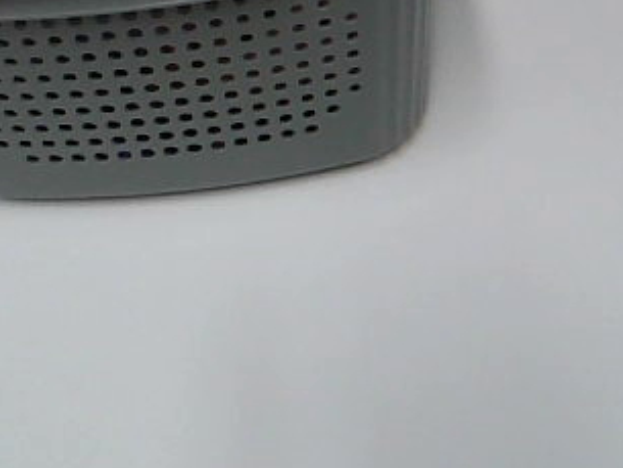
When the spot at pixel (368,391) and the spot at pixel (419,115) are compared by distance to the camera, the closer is the spot at pixel (368,391).
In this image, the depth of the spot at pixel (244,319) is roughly 0.42 m.
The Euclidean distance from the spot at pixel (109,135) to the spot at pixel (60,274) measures 0.07 m.
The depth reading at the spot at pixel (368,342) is 0.41 m.
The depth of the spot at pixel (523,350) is 0.40 m.
